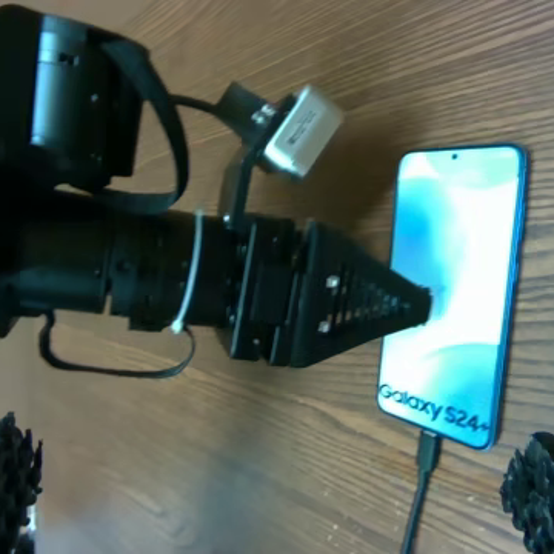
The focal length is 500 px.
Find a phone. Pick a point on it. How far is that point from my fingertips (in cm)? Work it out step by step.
Where the fingertips would meet: at (285, 458), depth ≈ 9.5 cm
Phone: at (460, 183), depth ≈ 26.5 cm
Forward = object depth - fingertip depth = 26.5 - 9.5 = 17.0 cm
Right of the fingertips ≈ 9.3 cm
Down from the fingertips ≈ -8.3 cm
Distance = sqrt(forward^2 + right^2 + down^2) = sqrt(17.0^2 + 9.3^2 + (-8.3)^2) = 21.1 cm
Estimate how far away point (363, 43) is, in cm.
32.5
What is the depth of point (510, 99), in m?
0.256
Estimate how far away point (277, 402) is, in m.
0.386
